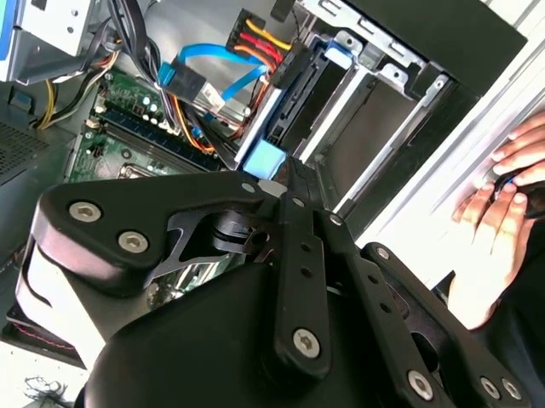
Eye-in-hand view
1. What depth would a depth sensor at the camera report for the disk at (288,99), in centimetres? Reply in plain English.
The disk at (288,99) sits about 22.3 centimetres away.
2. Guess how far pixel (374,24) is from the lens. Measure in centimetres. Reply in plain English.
Roughly 18.2 centimetres.
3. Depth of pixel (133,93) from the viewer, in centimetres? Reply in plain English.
About 35.1 centimetres.
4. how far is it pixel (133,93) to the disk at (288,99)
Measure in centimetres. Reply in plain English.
roughly 20.6 centimetres
